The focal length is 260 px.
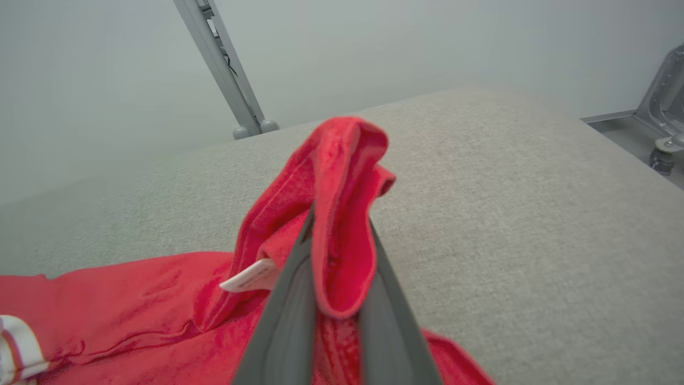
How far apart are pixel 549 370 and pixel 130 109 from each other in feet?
2.509

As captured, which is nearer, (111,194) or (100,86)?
(111,194)

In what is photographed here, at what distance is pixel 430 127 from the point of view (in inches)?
10.73

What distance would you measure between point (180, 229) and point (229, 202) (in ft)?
0.151

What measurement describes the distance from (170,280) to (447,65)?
612mm

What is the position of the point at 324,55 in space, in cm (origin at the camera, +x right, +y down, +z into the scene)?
(-3.1, -27.3, 52.5)

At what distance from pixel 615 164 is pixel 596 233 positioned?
79 millimetres

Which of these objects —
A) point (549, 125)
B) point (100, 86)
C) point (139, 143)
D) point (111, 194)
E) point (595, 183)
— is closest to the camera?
point (595, 183)

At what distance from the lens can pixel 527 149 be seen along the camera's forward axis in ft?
0.725

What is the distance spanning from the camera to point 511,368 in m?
0.120

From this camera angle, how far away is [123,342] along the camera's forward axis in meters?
0.151

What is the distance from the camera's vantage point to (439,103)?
311 mm

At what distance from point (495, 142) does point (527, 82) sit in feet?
1.668

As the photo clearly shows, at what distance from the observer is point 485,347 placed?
0.421ft

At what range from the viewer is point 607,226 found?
15.7 cm

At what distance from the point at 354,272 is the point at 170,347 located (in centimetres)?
14.2

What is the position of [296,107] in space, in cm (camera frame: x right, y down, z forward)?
(-9.8, -19.2, 60.0)

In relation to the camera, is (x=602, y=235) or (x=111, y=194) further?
(x=111, y=194)

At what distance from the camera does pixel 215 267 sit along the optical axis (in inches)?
7.06

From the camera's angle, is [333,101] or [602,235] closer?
[602,235]

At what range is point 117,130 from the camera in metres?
0.595

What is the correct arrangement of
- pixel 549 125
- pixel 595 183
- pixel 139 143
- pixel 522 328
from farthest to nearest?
pixel 139 143
pixel 549 125
pixel 595 183
pixel 522 328

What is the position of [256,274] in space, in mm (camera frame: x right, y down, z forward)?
(-36, 36, 112)
